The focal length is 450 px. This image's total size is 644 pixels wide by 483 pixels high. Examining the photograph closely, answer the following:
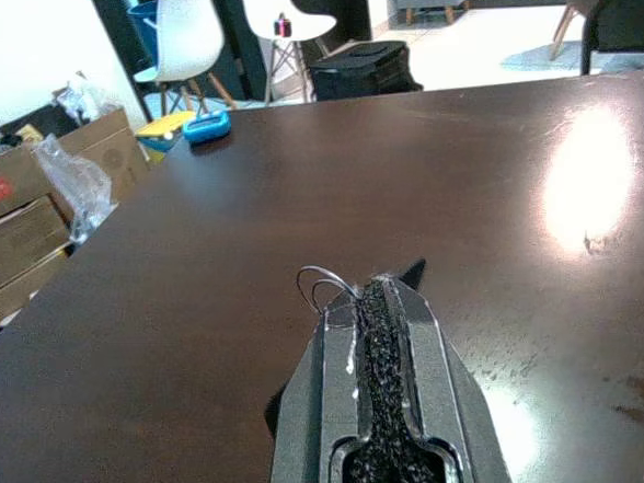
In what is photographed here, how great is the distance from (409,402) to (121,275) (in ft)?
1.37

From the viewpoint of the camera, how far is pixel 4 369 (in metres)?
0.36

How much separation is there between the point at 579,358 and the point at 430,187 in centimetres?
22.7

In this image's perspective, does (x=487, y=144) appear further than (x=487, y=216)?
Yes

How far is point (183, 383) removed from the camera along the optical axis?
0.31 metres

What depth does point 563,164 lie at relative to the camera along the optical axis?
436 millimetres

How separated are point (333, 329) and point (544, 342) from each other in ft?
0.79

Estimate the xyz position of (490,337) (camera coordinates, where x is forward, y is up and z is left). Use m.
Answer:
(0.291, -0.063, -0.109)

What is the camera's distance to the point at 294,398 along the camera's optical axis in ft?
0.25

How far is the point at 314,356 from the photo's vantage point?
0.275 feet

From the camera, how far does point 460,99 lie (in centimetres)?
60.8

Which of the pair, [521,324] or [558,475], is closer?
[558,475]

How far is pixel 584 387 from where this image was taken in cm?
25.3

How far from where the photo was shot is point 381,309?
93 mm

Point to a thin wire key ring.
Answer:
(320, 279)

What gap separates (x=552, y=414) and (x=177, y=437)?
0.724 feet

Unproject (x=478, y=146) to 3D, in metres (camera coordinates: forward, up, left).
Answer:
(0.499, 0.106, -0.173)

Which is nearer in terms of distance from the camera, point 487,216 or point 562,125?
point 487,216
